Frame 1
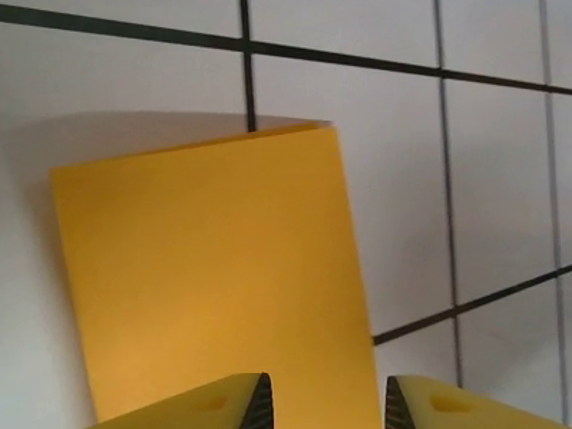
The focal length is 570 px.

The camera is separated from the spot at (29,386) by thirteen centimetres.
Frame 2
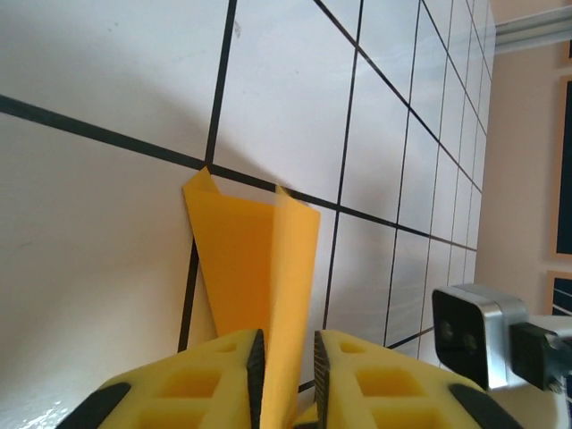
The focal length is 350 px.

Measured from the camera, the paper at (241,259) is fourteen centimetres away.
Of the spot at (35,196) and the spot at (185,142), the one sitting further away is the spot at (185,142).
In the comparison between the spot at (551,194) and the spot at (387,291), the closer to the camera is the spot at (387,291).
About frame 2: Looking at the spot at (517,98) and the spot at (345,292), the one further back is the spot at (517,98).
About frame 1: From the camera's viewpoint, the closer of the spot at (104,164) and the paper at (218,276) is the spot at (104,164).
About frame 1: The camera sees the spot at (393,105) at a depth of twenty-one centimetres.
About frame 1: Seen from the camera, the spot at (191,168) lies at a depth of fifteen centimetres.
